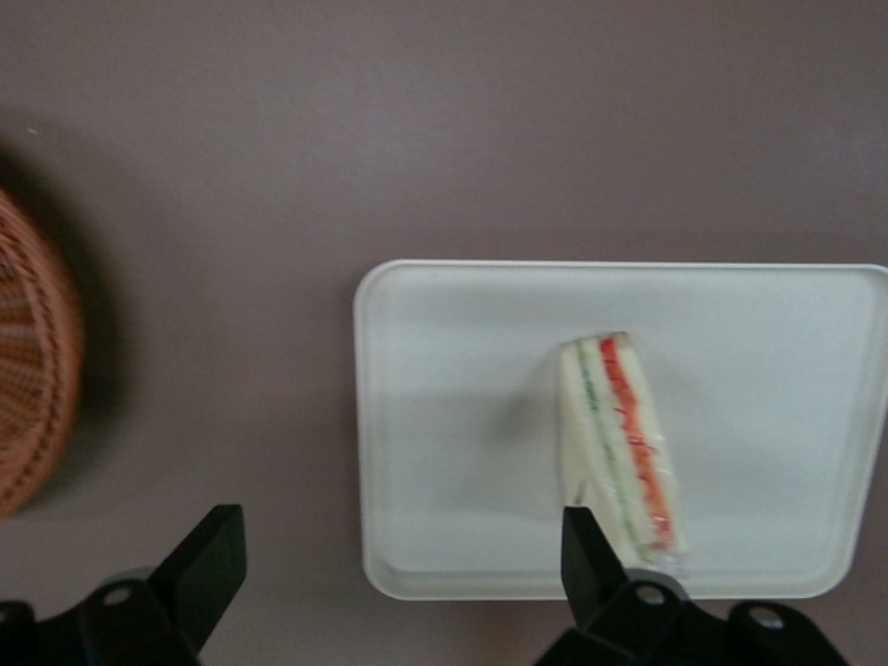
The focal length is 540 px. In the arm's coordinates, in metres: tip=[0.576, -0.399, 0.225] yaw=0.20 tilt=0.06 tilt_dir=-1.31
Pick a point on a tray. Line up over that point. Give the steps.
Tray: at (766, 357)
Spot straight below the gripper: (427, 345)
Error right in the picture ≈ 0.240 m
Error up in the picture ≈ -0.013 m
Picture right, in the arm's axes = (cos(yaw), sin(yaw)) = (cos(0.20), sin(0.20)) = (0.980, 0.199)
Picture up, in the arm's axes = (-sin(yaw), cos(yaw)) = (-0.199, 0.980)
Move = error right × picture right + error up × picture up = 0.240 × (0.980, 0.199) + (-0.013) × (-0.199, 0.980) = (0.238, 0.035) m
Goal = tip + move = (0.576, -0.399) + (0.238, 0.035) = (0.814, -0.364) m
Length of the move = √(0.238² + 0.035²) = 0.241 m
Lined up before moving (within 0.02 m)? 0.241 ≥ 0.02, so no
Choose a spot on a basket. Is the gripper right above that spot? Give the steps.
Basket: at (42, 329)
Spot straight below the gripper: (427, 345)
Error right in the picture ≈ -0.224 m
Error up in the picture ≈ 0.027 m
Picture right, in the arm's axes = (cos(yaw), sin(yaw)) = (cos(0.20), sin(0.20)) = (0.980, 0.199)
Picture up, in the arm's axes = (-sin(yaw), cos(yaw)) = (-0.199, 0.980)
Move = error right × picture right + error up × picture up = -0.224 × (0.980, 0.199) + 0.027 × (-0.199, 0.980) = (-0.225, -0.018) m
Goal = tip + move = (0.576, -0.399) + (-0.225, -0.018) = (0.351, -0.417) m
Length of the move = √((-0.225)² + (-0.018)²) = 0.226 m
Lined up (within 0.02 m)? 0.226 ≥ 0.02, so no
